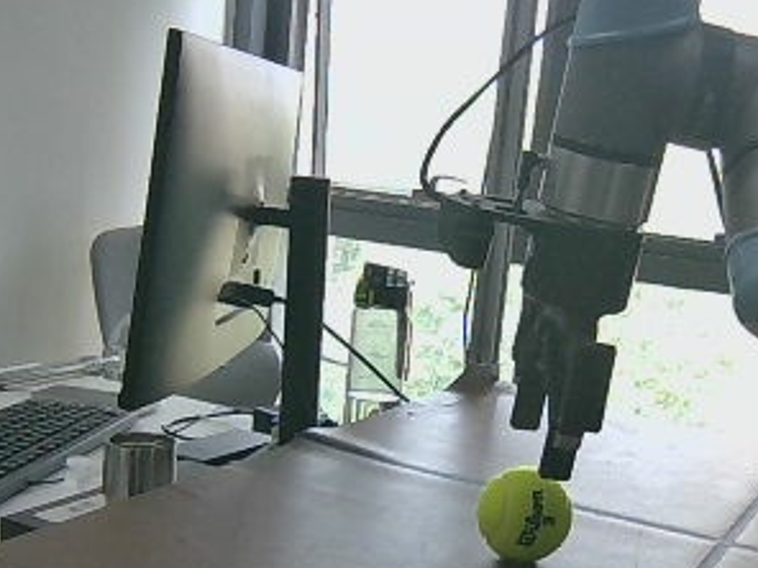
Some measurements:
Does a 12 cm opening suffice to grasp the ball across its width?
yep
